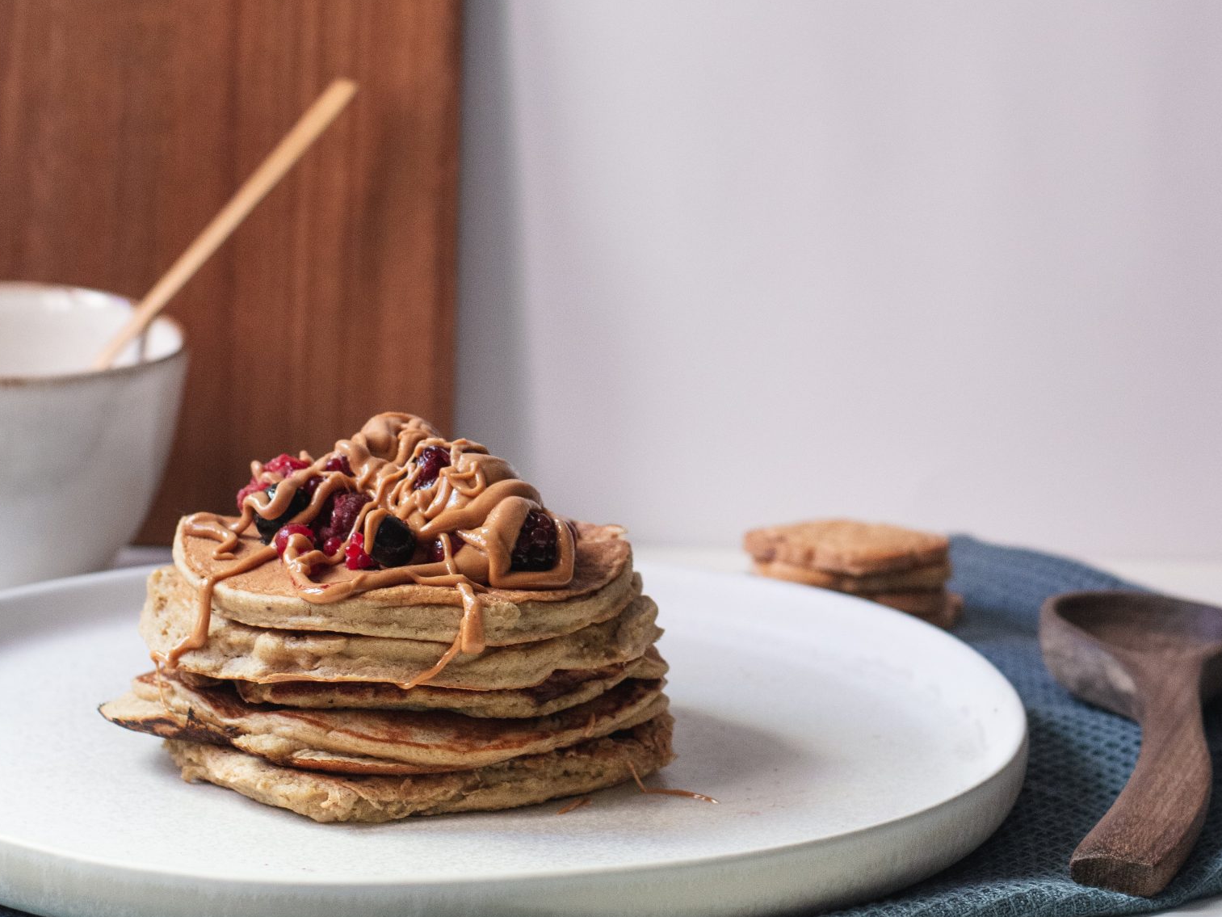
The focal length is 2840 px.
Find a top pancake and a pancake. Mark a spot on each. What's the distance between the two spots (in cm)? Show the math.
Top pancake: pixel (422, 598), depth ≈ 56.5 cm
Pancake: pixel (366, 728), depth ≈ 56.1 cm
Gap in the image plane ≈ 2.7 cm
Depth gap = 56.5 - 56.1 = 0.4 cm
Distance = sqrt(gap in the image plane^2 + depth gap^2) = sqrt(2.7^2 + 0.4^2) = 2.7 cm
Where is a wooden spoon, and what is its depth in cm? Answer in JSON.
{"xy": [1166, 707], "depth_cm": 64.0}
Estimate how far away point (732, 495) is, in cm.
86.8
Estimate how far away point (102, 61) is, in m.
0.847
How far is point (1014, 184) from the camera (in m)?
0.854
